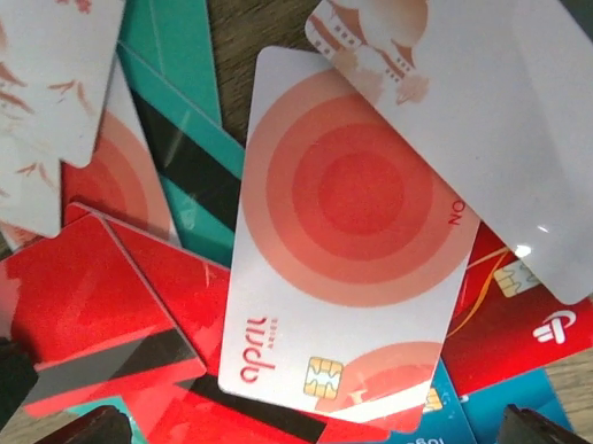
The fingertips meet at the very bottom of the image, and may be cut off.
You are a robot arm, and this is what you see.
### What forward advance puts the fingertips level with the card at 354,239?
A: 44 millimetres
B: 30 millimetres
B: 30 millimetres

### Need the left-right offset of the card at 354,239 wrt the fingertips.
9 millimetres right

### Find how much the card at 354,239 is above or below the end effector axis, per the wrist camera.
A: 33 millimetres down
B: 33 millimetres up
B: 33 millimetres up

